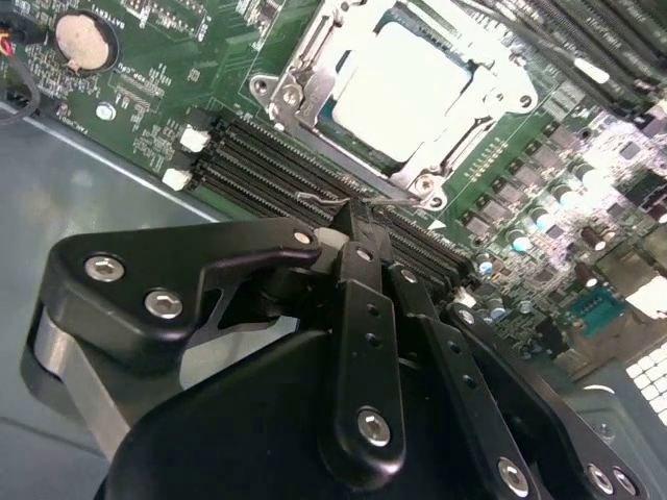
Which one is less deep in the scene, pixel column 173, row 172 or pixel column 315, row 458?
Answer: pixel column 315, row 458
Range to pixel column 646, row 447? Report lengths in cm. No need to be exact.
Answer: 17
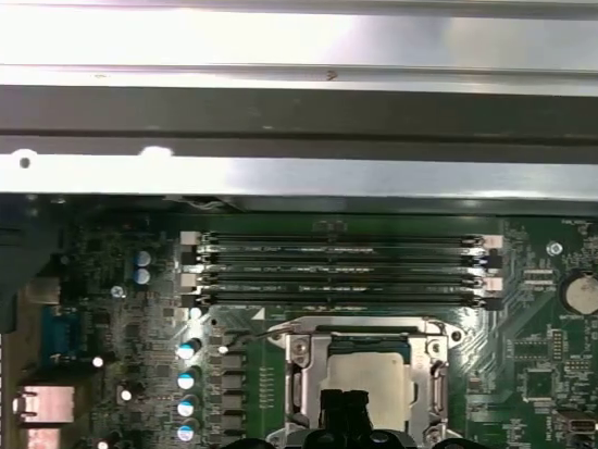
Which one is less deep in the scene, pixel column 144, row 340 or pixel column 100, row 52?
Answer: pixel column 144, row 340
Range to pixel column 518, row 176? Report lengths in cm. No need to be exact.
Answer: 8
